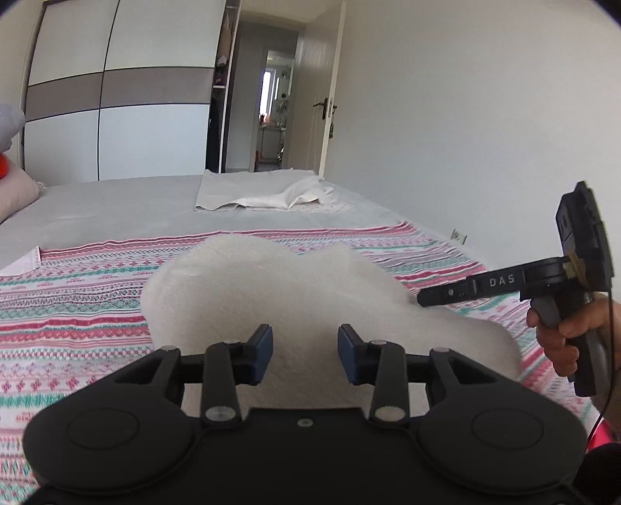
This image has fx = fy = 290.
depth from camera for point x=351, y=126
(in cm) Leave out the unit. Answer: 197
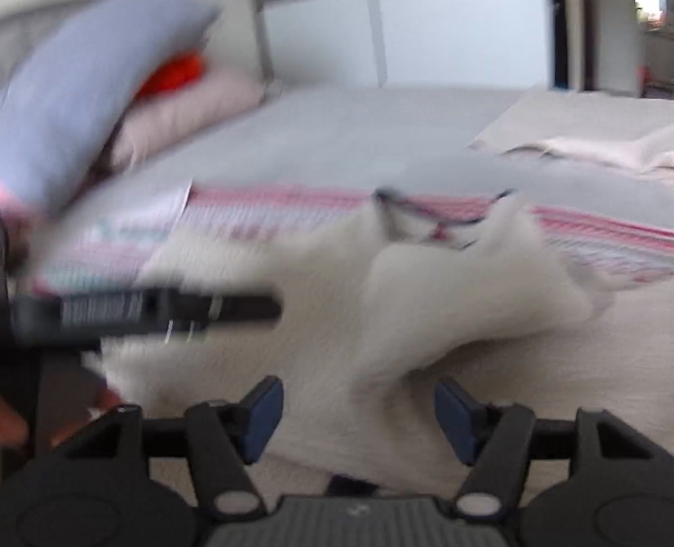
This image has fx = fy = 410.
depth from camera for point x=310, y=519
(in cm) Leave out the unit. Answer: 5
